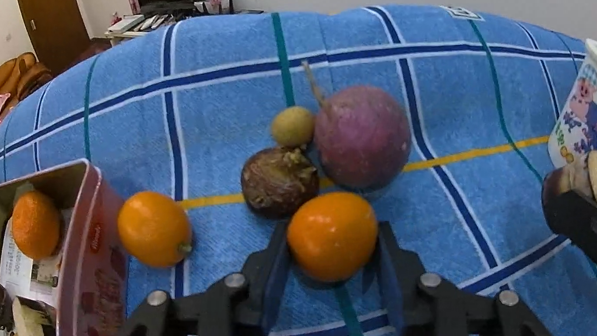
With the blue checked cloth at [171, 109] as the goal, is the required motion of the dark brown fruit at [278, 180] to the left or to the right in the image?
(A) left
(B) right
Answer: (A) left
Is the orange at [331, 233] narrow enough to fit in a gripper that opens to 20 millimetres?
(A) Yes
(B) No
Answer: (B) No
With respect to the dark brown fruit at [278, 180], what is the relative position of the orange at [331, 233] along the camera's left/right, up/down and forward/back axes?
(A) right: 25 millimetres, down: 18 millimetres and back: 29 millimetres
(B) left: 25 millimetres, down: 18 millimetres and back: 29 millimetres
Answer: (A) right: 25 millimetres, down: 18 millimetres and back: 29 millimetres
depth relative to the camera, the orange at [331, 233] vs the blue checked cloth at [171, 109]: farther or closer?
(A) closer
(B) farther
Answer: (A) closer
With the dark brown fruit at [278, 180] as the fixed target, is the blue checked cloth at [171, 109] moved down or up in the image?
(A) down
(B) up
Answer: (A) down
